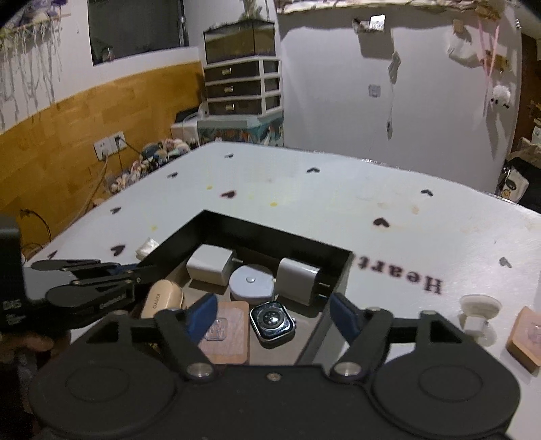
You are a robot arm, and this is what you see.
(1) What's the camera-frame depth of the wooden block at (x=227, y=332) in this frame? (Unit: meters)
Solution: 0.229 m
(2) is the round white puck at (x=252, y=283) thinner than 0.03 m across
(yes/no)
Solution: No
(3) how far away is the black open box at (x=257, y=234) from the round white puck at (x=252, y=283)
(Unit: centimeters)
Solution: 5.6 cm
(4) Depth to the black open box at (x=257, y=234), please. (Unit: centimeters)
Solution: 28.8 cm
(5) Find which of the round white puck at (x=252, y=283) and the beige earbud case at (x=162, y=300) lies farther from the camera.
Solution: The round white puck
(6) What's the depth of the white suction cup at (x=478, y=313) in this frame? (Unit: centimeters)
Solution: 19.2 cm
